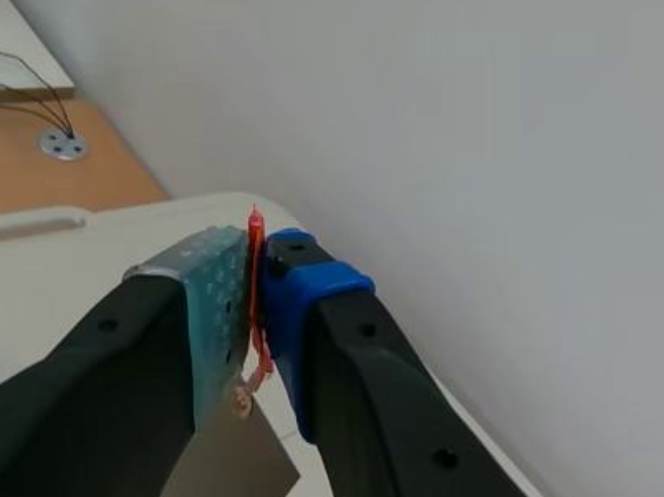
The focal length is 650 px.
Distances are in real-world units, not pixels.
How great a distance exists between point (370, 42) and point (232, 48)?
229 mm

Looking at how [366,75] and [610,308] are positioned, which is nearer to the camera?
[610,308]

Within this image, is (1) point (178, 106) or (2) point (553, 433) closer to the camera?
(2) point (553, 433)

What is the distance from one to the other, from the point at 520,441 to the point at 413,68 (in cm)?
39.6

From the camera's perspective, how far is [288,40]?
0.76m

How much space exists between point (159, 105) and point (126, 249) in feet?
1.48

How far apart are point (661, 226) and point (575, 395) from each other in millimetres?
182

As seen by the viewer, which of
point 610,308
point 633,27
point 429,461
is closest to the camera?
point 429,461

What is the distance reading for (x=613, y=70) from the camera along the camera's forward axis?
0.53m

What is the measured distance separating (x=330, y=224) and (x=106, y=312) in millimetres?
698

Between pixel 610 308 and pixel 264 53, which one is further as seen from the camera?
pixel 264 53

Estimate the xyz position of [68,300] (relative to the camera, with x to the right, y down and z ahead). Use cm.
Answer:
(-21.2, 4.2, 51.8)

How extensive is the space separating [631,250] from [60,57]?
1.02 metres

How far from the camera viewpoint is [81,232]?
57.5cm

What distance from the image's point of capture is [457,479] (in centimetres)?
6.4

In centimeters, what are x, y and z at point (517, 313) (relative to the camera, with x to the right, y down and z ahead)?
(18.1, 6.4, 63.9)

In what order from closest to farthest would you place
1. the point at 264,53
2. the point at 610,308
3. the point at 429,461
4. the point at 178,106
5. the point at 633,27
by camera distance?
the point at 429,461, the point at 633,27, the point at 610,308, the point at 264,53, the point at 178,106

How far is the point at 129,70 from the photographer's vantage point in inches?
39.59

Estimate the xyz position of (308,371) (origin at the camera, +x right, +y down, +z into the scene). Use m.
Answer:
(-0.004, 0.020, 0.107)

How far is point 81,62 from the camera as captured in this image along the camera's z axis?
110.3 centimetres

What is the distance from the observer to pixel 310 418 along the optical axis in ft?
0.35

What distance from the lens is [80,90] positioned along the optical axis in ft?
3.68

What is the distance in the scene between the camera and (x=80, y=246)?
0.56m
